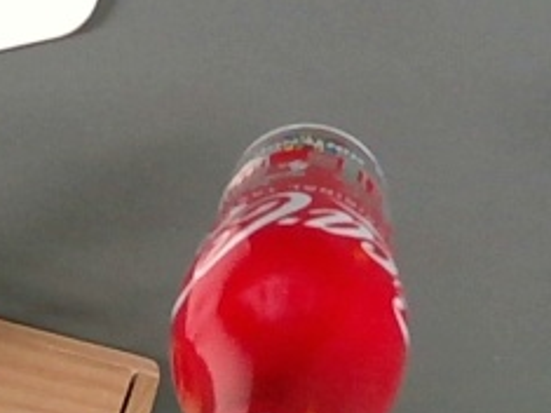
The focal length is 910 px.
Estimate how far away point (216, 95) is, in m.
0.528
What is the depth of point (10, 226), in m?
0.557
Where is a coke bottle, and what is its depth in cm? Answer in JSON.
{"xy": [289, 317], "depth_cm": 17.3}
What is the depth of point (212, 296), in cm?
18.2
